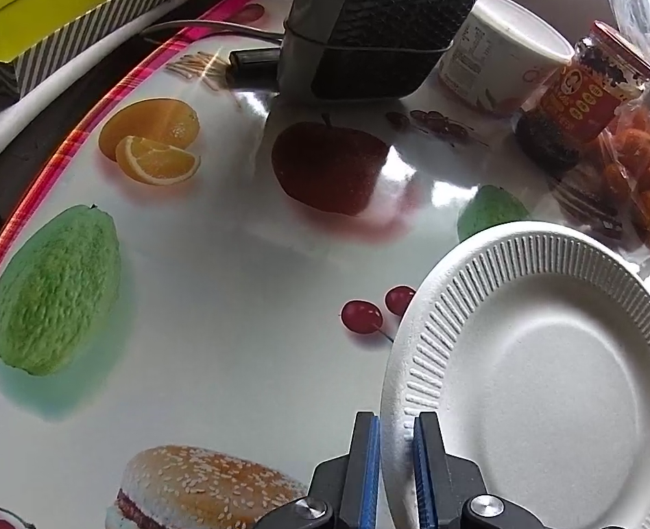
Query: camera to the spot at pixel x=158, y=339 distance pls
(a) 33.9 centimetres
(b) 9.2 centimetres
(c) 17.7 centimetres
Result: c
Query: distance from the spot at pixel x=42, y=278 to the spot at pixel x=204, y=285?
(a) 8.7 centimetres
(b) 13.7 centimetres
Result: a
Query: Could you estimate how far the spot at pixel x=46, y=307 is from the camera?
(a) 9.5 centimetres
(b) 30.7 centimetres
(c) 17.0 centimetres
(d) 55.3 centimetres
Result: c
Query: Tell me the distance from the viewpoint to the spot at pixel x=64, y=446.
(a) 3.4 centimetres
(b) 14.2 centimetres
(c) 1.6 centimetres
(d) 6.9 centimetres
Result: b
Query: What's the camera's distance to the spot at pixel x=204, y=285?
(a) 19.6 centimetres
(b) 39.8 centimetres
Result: a
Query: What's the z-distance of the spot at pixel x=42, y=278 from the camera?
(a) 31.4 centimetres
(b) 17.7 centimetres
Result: b
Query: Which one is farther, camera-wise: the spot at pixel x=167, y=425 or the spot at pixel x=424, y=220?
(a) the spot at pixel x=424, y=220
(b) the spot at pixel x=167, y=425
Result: a
